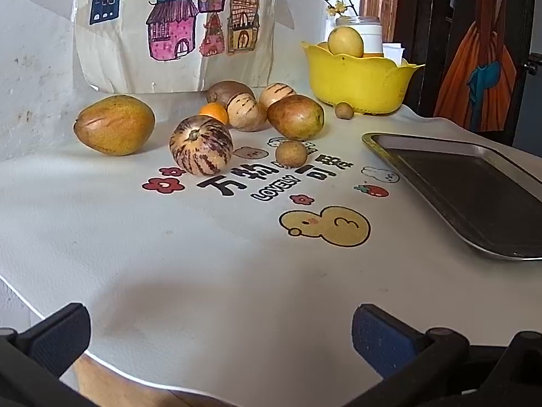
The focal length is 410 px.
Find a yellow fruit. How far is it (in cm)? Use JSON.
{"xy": [113, 126], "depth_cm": 33.3}
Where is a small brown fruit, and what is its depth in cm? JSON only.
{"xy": [221, 91], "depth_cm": 50.4}
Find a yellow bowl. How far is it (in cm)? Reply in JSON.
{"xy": [369, 84], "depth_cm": 59.4}
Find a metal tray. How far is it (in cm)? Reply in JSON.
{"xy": [489, 199], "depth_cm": 34.7}
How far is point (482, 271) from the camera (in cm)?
22.8
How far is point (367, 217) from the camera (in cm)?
29.2
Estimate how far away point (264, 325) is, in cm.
17.7
